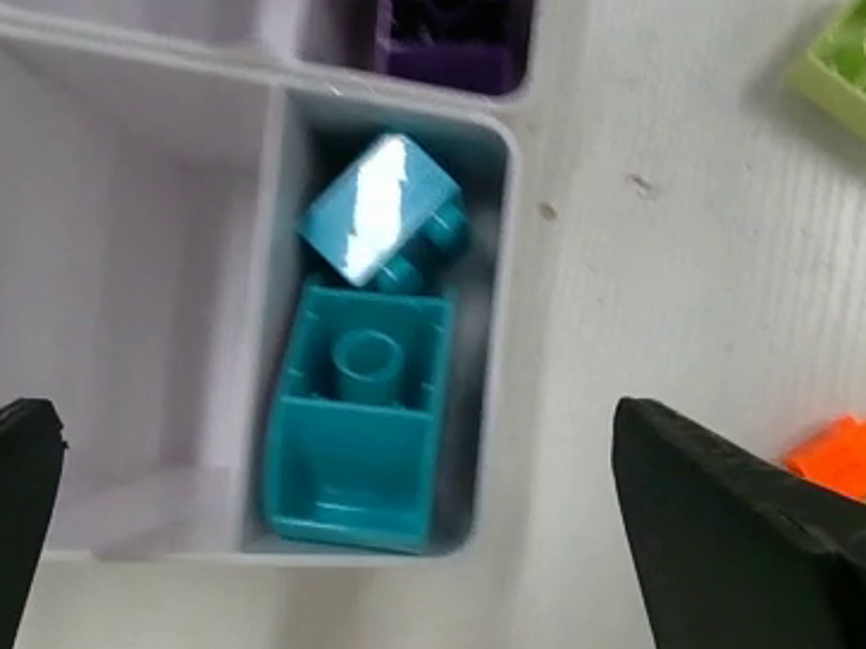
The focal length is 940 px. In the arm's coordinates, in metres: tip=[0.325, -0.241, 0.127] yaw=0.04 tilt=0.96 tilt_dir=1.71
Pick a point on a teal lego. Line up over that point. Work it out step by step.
Teal lego: at (354, 423)
Where the gripper would land: (358, 412)
Offset right in the image ≈ -0.001 m
Offset up in the image ≈ -0.002 m
Image right, in the arm's axes = (cos(yaw), sin(yaw)) = (cos(0.04), sin(0.04)) = (0.999, 0.040)
Image up, in the arm's axes = (-sin(yaw), cos(yaw)) = (-0.040, 0.999)
Move = offset right * image right + offset up * image up = -0.001 * (0.999, 0.040) + (-0.002) * (-0.040, 0.999) = (-0.001, -0.002) m
Goal = tip + move = (0.325, -0.241) + (-0.001, -0.002) = (0.324, -0.243) m
Distance to move = sqrt((-0.001)^2 + (-0.002)^2) = 0.002 m
Lined up before the move (within 0.02 m)? 0.002 < 0.02, so yes
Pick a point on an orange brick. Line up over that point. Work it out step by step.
Orange brick: at (852, 459)
Where the gripper would land: (358, 412)
Offset right in the image ≈ 0.117 m
Offset up in the image ≈ -0.016 m
Image right, in the arm's axes = (cos(yaw), sin(yaw)) = (cos(0.04), sin(0.04)) = (0.999, 0.040)
Image up, in the arm's axes = (-sin(yaw), cos(yaw)) = (-0.040, 0.999)
Move = offset right * image right + offset up * image up = 0.117 * (0.999, 0.040) + (-0.016) * (-0.040, 0.999) = (0.118, -0.011) m
Goal = tip + move = (0.325, -0.241) + (0.118, -0.011) = (0.443, -0.252) m
Distance to move = sqrt(0.118^2 + (-0.011)^2) = 0.119 m
Lined up before the move (within 0.02 m)? 0.119 >= 0.02, so no
